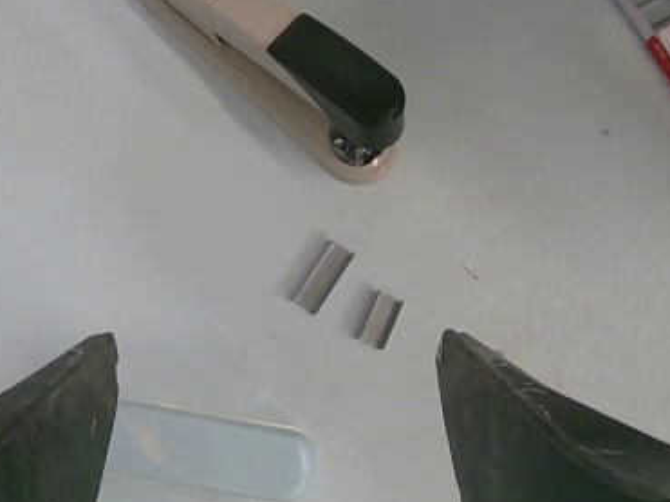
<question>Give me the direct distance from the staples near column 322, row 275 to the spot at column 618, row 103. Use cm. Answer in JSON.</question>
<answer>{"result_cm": 18.1}</answer>
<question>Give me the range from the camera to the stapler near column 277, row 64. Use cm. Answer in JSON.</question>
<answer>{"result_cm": 30.6}</answer>
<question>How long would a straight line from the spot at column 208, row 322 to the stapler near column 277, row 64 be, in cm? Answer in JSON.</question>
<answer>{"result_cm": 12.1}</answer>
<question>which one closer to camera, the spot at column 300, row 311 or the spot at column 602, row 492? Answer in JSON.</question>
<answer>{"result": "spot at column 602, row 492"}</answer>
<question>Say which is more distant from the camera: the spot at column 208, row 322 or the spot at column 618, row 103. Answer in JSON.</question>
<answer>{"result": "spot at column 618, row 103"}</answer>
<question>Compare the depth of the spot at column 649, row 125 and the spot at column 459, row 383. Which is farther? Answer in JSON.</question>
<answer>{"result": "spot at column 649, row 125"}</answer>
